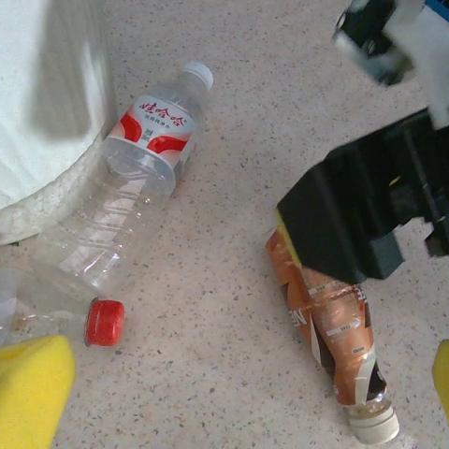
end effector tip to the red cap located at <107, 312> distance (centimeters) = 17
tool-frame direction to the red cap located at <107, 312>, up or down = down
